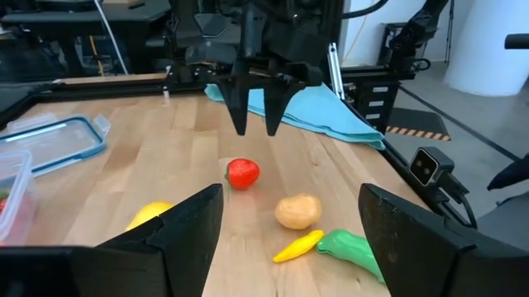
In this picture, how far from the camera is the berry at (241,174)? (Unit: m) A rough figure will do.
Approx. 0.37 m

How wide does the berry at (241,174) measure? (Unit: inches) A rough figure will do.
Approx. 2 in

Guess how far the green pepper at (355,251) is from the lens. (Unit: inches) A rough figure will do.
Approx. 11 in

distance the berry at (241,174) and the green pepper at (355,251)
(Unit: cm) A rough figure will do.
Approx. 17 cm

